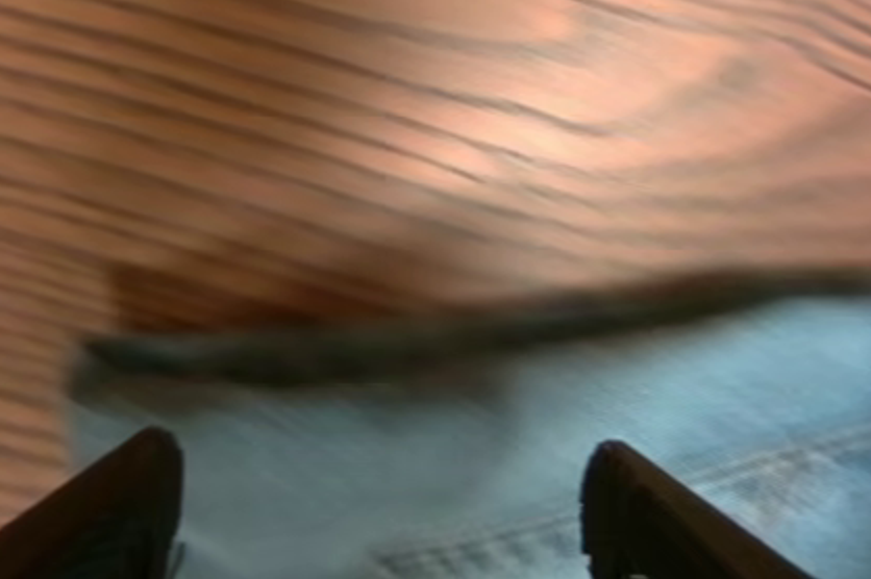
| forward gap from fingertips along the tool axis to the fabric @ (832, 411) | 0.056 m |
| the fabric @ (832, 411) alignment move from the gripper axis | 0.109 m right, then 0.040 m down |
